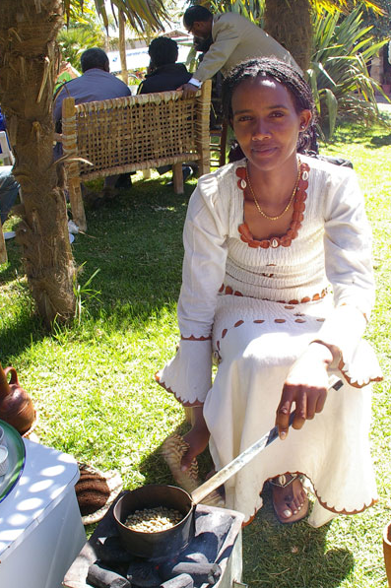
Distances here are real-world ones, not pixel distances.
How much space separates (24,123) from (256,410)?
2.29 meters

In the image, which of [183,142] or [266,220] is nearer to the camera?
[266,220]

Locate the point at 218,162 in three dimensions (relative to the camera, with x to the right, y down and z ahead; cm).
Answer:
(29, -169, 842)

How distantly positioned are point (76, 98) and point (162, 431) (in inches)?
183

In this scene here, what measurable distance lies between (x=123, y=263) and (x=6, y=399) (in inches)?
110

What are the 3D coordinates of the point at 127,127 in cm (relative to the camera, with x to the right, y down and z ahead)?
(-65, -160, 635)

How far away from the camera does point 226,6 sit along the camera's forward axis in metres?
10.2

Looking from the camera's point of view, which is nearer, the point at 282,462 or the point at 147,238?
the point at 282,462

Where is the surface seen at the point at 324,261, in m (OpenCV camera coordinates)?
(0.55, -0.14, 2.75)

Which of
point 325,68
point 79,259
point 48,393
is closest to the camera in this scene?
point 48,393

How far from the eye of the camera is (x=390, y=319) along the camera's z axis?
4.25 metres

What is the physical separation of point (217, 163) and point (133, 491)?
22.2 feet

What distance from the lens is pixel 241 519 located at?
2.17 metres

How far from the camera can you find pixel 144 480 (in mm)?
2940

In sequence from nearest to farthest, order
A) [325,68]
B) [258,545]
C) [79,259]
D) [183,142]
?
1. [258,545]
2. [79,259]
3. [183,142]
4. [325,68]

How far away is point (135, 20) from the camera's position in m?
3.36

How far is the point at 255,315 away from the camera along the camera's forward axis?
261 cm

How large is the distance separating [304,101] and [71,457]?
1.61 metres

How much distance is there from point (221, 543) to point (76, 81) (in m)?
5.97

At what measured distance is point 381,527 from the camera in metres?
2.62

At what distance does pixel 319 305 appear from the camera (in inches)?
109

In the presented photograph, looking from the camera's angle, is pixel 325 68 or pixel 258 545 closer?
pixel 258 545

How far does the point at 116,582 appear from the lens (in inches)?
74.4
